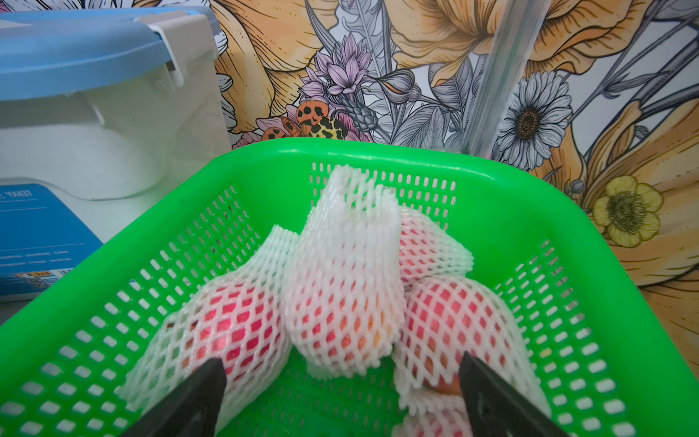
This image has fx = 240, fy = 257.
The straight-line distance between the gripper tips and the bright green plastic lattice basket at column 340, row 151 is 16.9 centimeters.
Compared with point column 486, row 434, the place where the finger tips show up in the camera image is higher.
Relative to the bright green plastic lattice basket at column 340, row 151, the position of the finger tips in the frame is lower.
